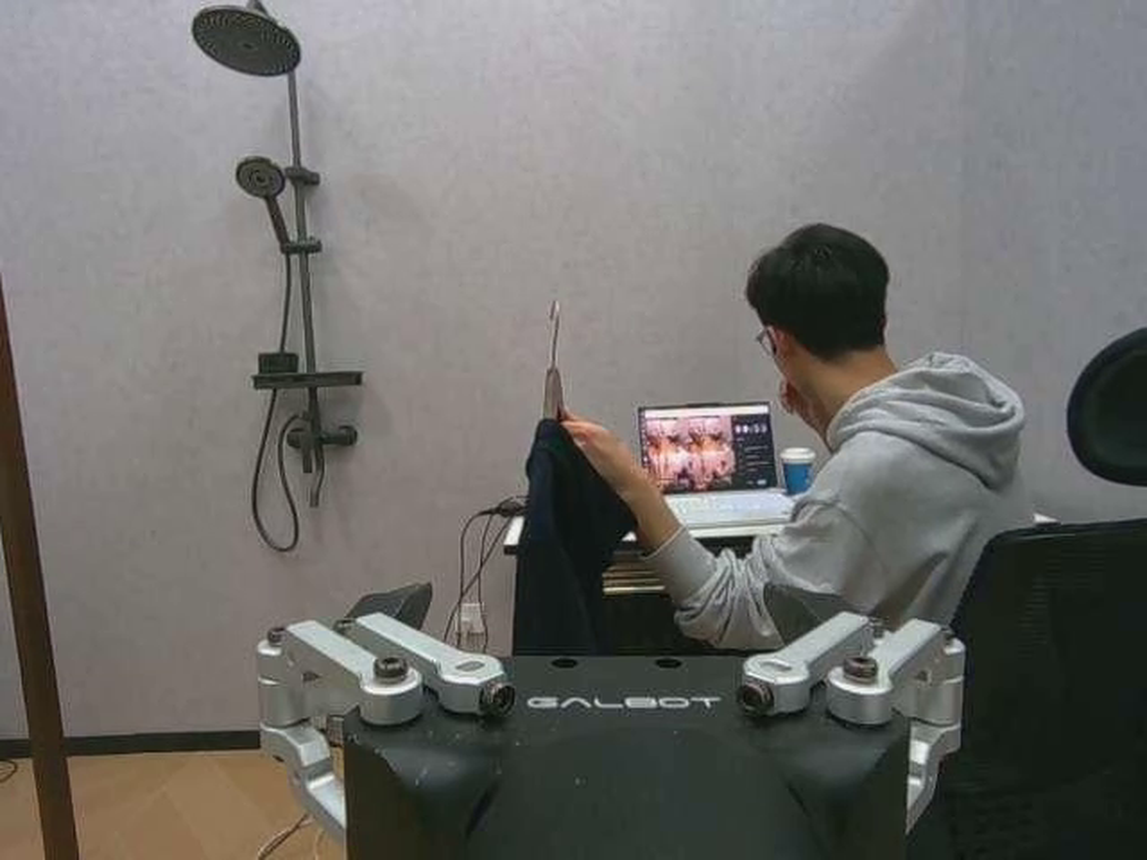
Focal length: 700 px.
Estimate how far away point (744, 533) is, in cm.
150.7
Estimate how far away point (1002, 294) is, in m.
1.75
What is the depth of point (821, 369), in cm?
98.7
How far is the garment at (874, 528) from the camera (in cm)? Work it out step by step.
Real size ≈ 46.3 cm
Endpoints: (724, 646), (1022, 413)
Apparent size = √((1022 − 724)² + (646 − 413)²) = 378 px
Distance from the camera = focal length × real size ÷ apparent size = 700 × 46.3 ÷ 378 = 85.7 cm
